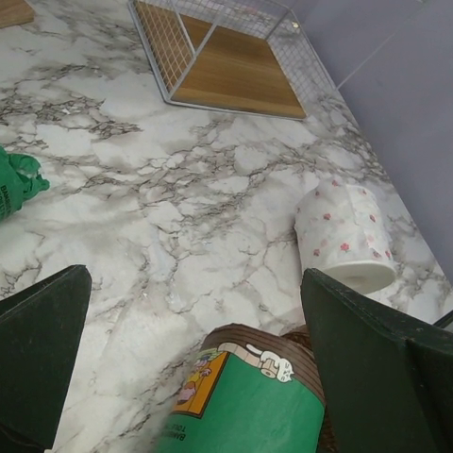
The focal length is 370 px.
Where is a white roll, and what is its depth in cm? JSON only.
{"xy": [343, 238], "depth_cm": 43.5}
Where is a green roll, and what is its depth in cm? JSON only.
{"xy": [251, 396], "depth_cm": 26.7}
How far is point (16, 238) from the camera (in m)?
0.324
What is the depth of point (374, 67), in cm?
79.1
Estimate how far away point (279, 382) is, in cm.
27.7
